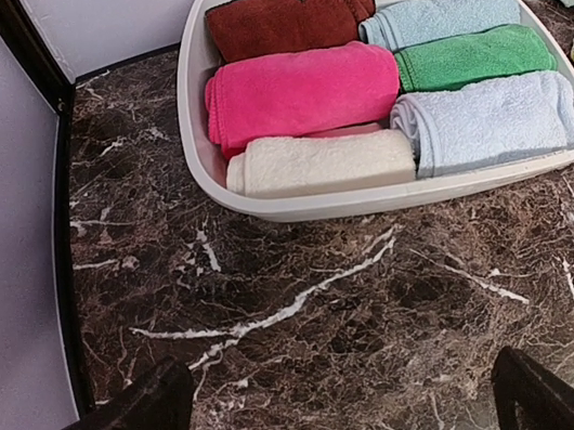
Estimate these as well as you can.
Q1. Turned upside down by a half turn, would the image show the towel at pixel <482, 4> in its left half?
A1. Yes

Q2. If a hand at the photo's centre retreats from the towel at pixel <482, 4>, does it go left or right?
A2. Left

